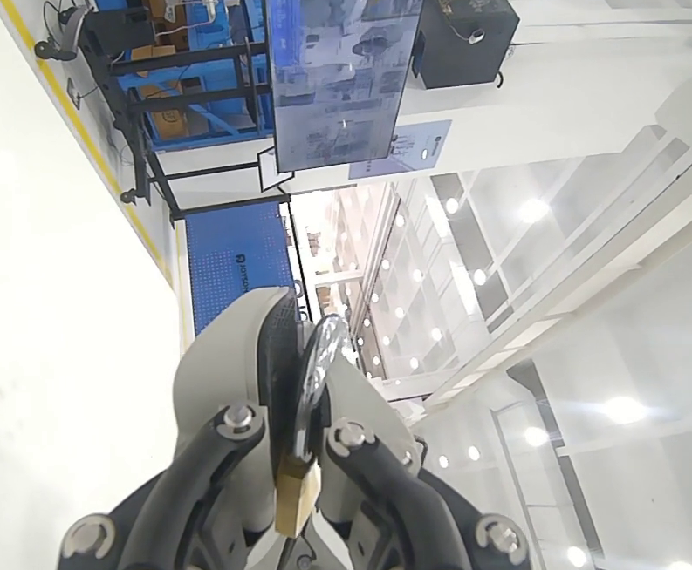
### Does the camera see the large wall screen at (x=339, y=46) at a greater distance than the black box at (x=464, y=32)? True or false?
False.

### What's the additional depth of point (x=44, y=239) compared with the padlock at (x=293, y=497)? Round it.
23 cm.

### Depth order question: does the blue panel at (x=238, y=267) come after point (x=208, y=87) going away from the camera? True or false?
True.

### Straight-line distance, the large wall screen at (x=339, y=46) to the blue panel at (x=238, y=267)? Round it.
192 cm.

